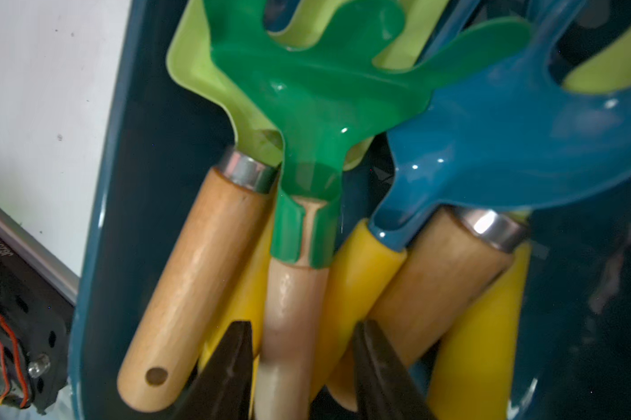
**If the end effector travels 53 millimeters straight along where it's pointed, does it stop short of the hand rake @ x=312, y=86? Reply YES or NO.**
NO

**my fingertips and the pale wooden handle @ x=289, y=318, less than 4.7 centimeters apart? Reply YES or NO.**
YES

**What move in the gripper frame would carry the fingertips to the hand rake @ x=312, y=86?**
left: 1 millimeter, up: 69 millimeters, forward: 24 millimeters

